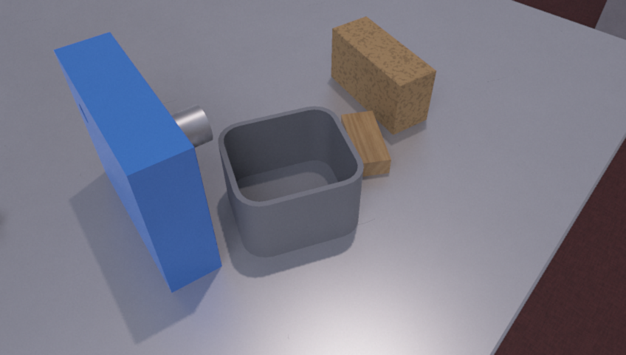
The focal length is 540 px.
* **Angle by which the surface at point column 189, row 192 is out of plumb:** 0°
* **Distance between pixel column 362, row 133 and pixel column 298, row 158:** 64 mm
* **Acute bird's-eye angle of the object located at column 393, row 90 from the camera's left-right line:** 58°
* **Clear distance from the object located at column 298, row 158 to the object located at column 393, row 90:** 70 mm
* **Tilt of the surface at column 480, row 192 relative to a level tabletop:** 0°
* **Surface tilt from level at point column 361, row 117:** 0°
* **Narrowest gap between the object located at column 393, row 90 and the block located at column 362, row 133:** 8 mm
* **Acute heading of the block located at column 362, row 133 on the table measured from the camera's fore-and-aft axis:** 10°
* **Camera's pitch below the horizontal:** 48°
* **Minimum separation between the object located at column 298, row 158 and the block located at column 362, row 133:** 14 mm
